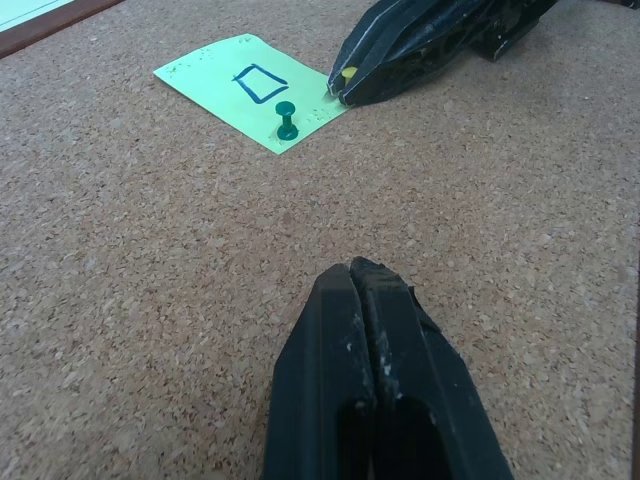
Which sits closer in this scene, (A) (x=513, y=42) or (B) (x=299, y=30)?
(A) (x=513, y=42)

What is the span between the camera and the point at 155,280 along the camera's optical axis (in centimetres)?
10.8

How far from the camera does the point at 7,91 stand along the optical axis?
0.531 feet

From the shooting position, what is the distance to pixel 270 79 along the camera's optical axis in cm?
16.7

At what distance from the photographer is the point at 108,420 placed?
3.39 inches

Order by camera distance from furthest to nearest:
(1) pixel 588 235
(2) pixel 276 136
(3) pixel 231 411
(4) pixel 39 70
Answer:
(4) pixel 39 70 → (2) pixel 276 136 → (1) pixel 588 235 → (3) pixel 231 411

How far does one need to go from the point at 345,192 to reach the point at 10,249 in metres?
0.101

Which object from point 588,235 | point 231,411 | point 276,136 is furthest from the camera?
point 276,136

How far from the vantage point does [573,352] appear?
96mm

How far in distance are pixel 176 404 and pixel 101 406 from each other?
0.67 inches

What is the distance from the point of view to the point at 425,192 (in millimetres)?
129

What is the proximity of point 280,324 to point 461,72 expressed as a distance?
0.462ft

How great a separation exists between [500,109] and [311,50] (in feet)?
0.294

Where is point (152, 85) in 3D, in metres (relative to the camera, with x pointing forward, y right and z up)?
(0.165, -0.071, 0.067)

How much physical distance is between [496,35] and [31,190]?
191mm

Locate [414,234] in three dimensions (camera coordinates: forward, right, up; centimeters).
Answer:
(11.8, 2.8, 0.2)

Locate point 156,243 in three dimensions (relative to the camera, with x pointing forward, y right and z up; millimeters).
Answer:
(115, -48, 0)

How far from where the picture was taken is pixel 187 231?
11.8 centimetres

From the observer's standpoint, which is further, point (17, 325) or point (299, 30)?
point (299, 30)

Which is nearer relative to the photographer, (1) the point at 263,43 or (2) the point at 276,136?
(2) the point at 276,136

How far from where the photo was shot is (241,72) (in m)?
0.171

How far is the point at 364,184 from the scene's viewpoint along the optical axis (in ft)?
0.428

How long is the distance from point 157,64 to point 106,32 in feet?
0.148
